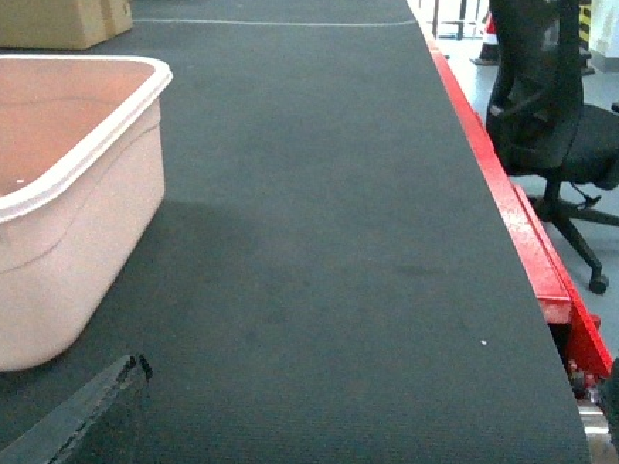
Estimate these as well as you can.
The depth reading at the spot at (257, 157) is 74.4 centimetres.
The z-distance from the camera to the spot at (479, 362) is 40.7 centimetres.
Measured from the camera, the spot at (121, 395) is 9.2 centimetres away.
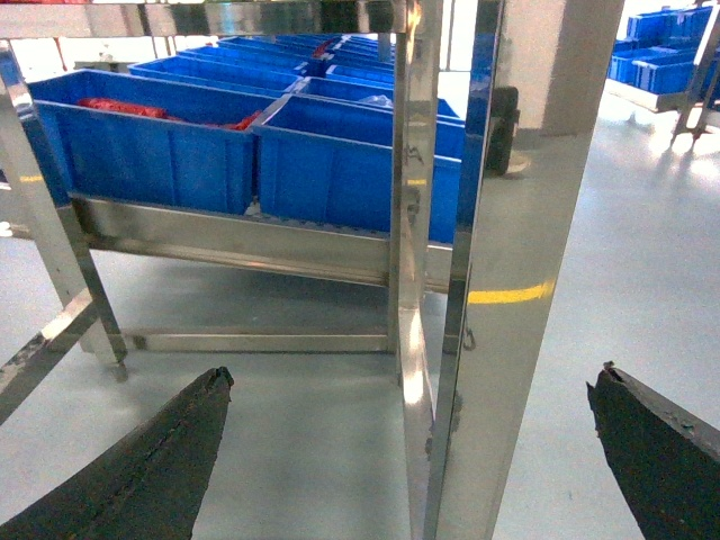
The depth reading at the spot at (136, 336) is 91.8 centimetres.
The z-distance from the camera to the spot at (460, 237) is 19.9 centimetres.
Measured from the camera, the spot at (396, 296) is 80.2 centimetres away.
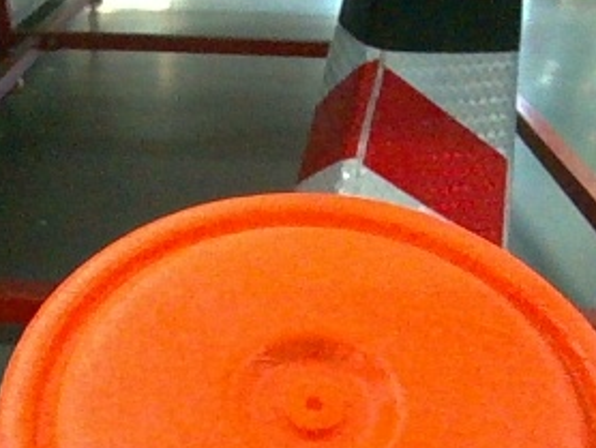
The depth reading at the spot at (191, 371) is 6.3 centimetres.
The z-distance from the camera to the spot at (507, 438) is 6.4 centimetres.
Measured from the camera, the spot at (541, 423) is 6.5 centimetres away.
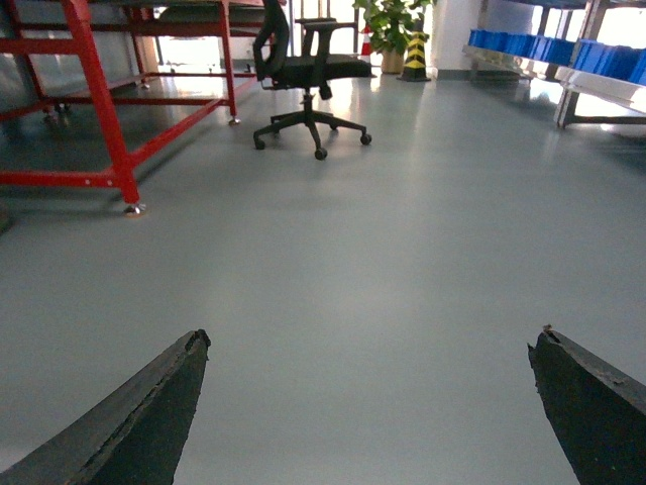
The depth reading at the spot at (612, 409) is 7.3 centimetres.
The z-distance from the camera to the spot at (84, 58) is 119.5 centimetres.
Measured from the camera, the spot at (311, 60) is 199.5 centimetres away.
